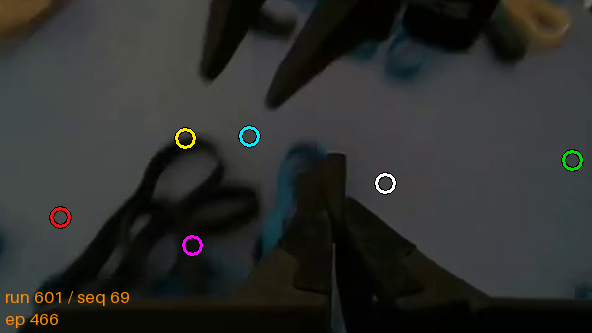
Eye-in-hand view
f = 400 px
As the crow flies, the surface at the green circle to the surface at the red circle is 15 inches.
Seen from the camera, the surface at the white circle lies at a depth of 12 inches.
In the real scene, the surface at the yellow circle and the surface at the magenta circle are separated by 4 inches, point to point.
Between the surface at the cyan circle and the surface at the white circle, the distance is 4 inches.
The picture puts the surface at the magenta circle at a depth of 10 inches.
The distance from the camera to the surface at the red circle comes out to 11 inches.
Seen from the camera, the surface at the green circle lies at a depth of 12 inches.
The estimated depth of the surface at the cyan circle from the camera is 13 inches.
